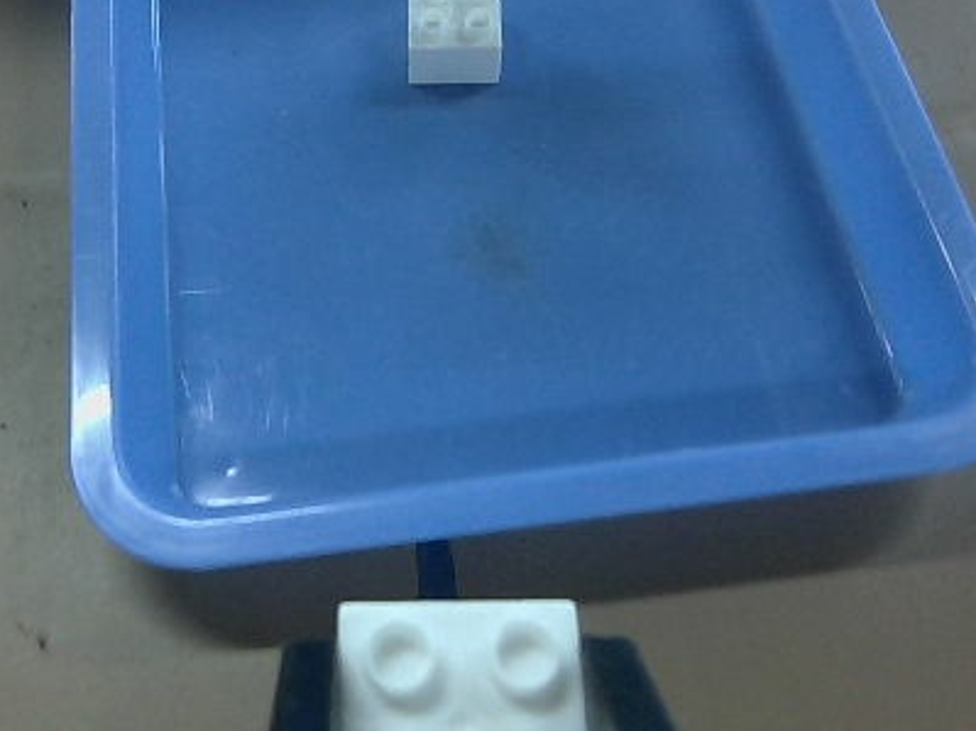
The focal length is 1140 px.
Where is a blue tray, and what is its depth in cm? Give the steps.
Location: (666, 270)
Edge pixels: (75, 173), (900, 66)
Size in pixels = √((900 − 75)² + (173 − 66)²) = 832 px
Real size ≈ 25.8 cm
Depth = focal length × real size / size in pixels = 1140 × 25.8 / 832 = 35.4 cm
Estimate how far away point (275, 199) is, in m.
0.374
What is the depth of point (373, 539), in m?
0.288
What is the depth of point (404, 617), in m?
0.150
